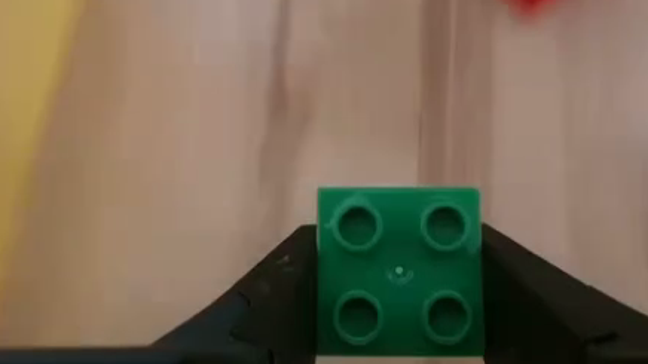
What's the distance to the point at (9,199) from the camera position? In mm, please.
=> around 135 mm
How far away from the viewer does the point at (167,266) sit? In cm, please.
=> around 13.5 cm
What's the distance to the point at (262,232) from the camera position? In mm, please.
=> around 137 mm
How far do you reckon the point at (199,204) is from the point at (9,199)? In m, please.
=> around 0.051 m
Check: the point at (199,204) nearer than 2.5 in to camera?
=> no
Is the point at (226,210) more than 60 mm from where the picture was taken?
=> yes
